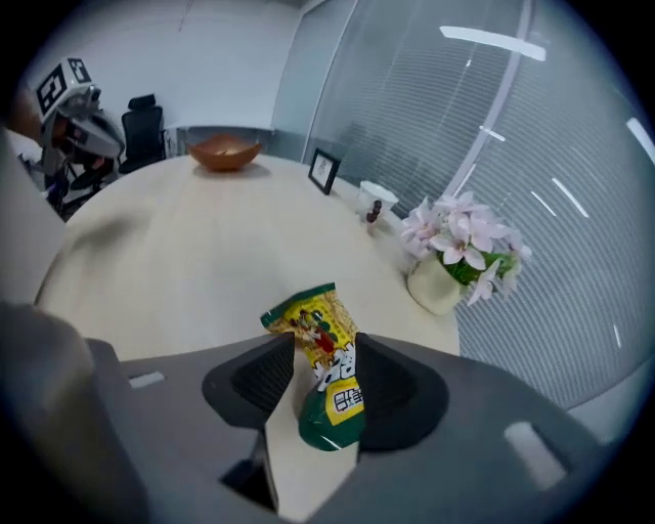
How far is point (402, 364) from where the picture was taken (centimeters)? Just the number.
5.4

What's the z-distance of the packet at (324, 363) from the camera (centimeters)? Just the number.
12.9

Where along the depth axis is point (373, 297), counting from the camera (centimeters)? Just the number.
22.9

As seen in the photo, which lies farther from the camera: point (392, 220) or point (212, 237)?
point (392, 220)

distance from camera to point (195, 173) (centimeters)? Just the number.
33.9

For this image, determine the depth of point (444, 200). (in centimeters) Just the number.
19.3

